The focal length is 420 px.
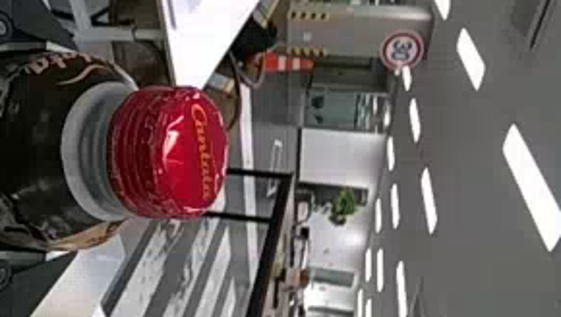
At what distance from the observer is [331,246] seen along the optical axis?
35.446 ft

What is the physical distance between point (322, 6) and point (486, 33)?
12.819ft

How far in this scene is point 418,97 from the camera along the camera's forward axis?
27.882ft

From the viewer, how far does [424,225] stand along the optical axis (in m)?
6.959

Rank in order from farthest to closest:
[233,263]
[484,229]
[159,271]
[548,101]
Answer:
[233,263]
[484,229]
[548,101]
[159,271]

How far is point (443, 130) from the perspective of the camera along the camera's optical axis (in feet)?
20.867

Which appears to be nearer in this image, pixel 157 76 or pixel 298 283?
pixel 157 76

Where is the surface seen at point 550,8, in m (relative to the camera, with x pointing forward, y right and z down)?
(3.418, 2.136, -1.194)

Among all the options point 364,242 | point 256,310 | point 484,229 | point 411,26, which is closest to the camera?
point 256,310

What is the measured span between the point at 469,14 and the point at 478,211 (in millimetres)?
2671

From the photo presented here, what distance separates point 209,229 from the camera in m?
4.114

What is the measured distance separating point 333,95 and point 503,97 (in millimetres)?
7878

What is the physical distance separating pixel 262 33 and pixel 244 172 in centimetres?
69.7

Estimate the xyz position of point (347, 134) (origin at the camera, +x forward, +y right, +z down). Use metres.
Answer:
(11.632, 1.805, -0.668)

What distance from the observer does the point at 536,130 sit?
3515 millimetres

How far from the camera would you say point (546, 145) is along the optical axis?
3335 millimetres

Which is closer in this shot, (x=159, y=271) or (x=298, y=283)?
(x=298, y=283)

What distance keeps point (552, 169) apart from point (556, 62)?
82.2cm

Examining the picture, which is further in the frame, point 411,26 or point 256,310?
point 411,26

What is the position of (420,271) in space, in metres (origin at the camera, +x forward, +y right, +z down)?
(6.924, 2.246, 1.827)

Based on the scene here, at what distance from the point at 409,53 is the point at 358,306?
23.665 feet

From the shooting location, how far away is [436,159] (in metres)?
6.719

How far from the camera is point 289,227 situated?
211.6cm
